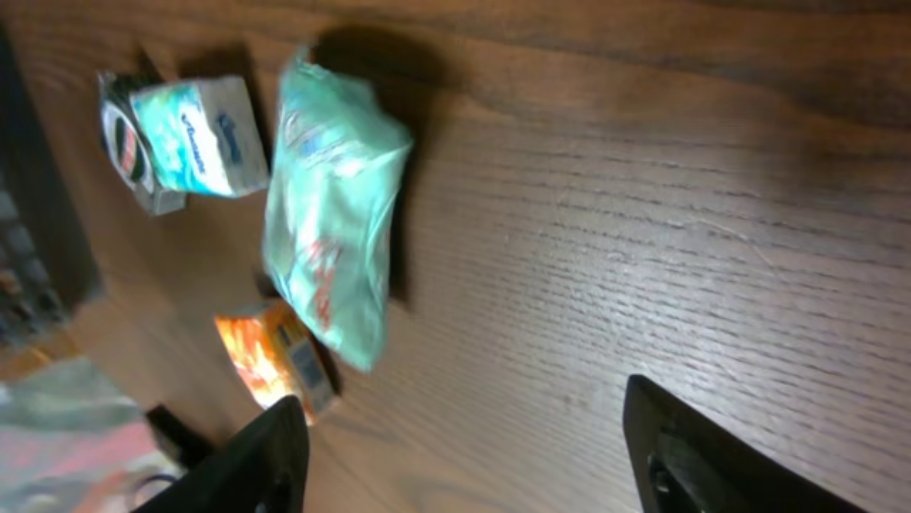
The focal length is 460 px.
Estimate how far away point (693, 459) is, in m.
0.07
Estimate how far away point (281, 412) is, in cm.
8.4
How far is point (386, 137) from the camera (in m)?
0.16
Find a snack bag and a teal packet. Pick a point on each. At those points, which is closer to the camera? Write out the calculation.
Snack bag: at (271, 344), depth ~ 25.1 cm
Teal packet: at (343, 144), depth ~ 15.5 cm
Compare the depths: 15.5 < 25.1
Answer: teal packet
